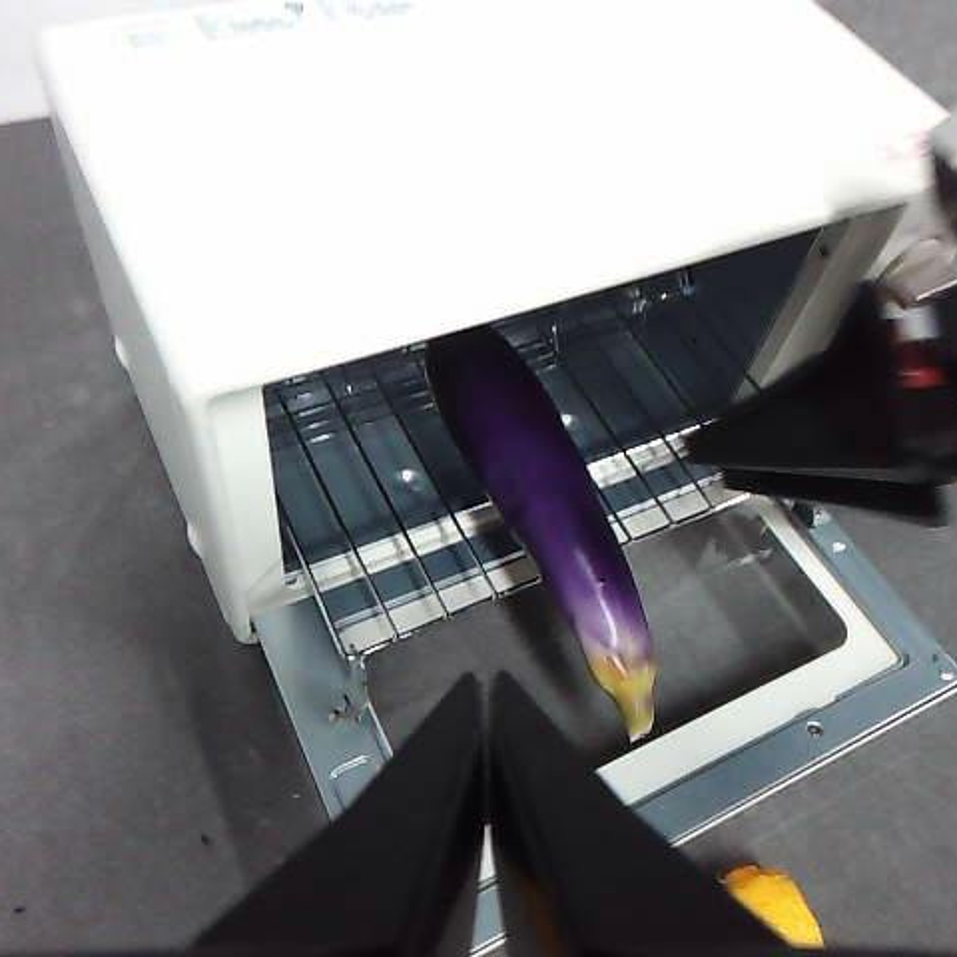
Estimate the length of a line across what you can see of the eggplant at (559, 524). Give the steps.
Physical size: about 3.7 cm
Edges: (525, 545), (600, 501)
Size in the image = sqrt((600 - 525)^2 + (545 - 501)^2) = 87 px
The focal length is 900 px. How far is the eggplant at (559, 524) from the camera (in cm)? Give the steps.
Distance = focal length * physical size / size in the image = 900 * 3.7 / 87 = 38.3 cm
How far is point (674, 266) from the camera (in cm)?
32.3
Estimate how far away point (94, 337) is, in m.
0.539
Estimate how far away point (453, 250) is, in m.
0.310
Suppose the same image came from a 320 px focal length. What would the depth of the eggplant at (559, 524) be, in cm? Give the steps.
Distance = focal length * physical size / size in the image = 320 * 3.7 / 87 = 13.6 cm
